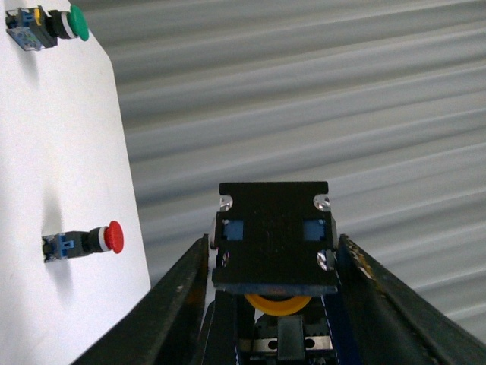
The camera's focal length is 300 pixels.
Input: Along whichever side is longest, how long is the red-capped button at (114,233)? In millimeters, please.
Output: ~35 millimeters
